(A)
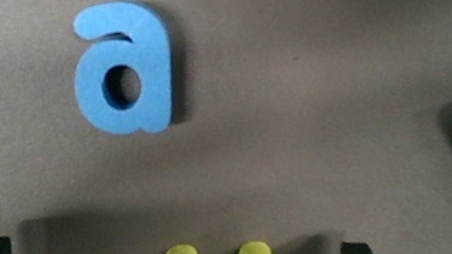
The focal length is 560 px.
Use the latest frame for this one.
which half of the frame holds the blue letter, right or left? Left
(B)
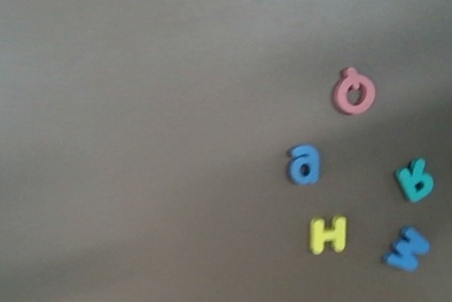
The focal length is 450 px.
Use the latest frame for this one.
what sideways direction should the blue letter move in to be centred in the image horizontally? Left
